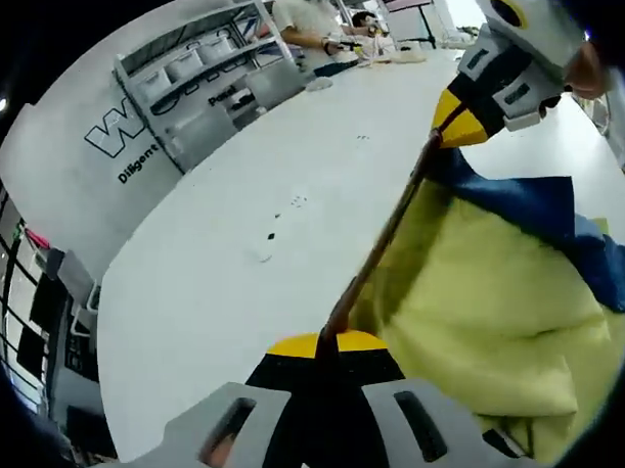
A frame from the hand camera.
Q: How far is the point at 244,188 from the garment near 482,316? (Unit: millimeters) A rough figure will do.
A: 369
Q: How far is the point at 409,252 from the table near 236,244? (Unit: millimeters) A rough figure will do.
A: 201
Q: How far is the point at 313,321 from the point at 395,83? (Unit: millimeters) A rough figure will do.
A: 656
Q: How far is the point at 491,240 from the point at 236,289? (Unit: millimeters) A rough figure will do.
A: 240
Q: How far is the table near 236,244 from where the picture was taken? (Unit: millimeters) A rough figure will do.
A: 264
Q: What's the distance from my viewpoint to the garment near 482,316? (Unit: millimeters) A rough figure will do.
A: 102
